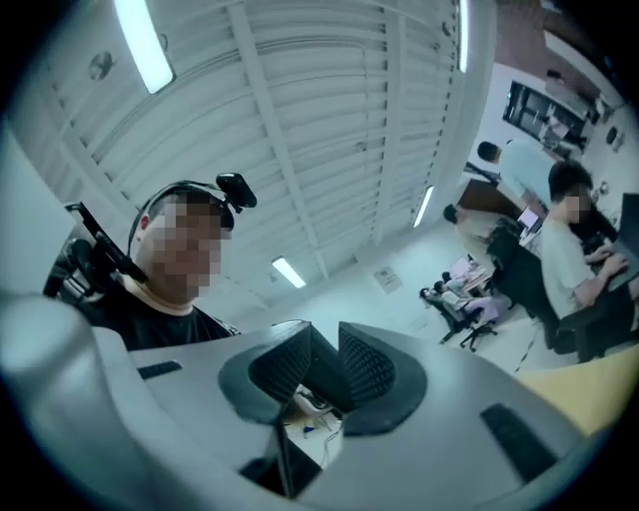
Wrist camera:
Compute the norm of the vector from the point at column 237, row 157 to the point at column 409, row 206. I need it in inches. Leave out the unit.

152.7

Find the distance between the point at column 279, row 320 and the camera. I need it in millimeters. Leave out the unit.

3559

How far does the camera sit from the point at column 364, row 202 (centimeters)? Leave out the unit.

271.3

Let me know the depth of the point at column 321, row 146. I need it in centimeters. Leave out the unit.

159.5

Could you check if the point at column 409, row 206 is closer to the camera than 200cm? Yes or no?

no

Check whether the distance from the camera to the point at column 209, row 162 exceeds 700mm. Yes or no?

yes

